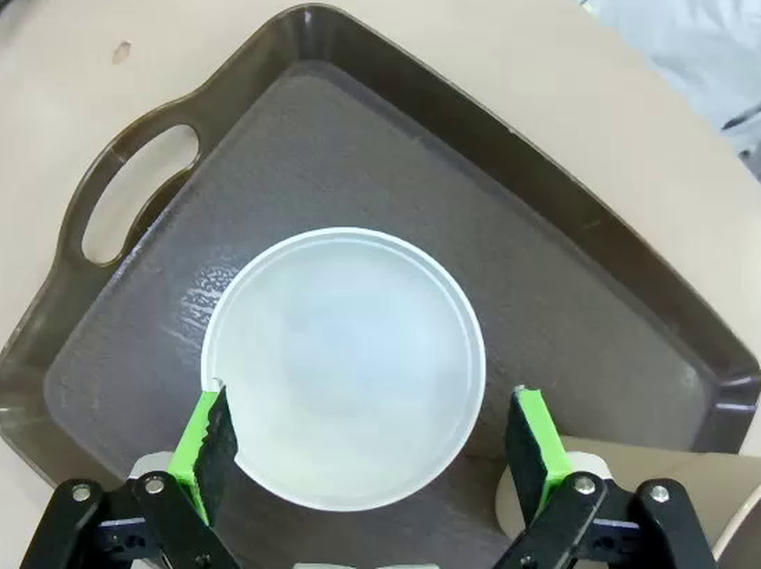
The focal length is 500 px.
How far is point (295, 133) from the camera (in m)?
0.26
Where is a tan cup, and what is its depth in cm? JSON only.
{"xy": [746, 497], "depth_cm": 9.6}
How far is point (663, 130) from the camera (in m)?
0.30
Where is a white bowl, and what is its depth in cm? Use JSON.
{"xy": [345, 350], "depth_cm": 22.5}
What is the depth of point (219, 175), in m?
0.25
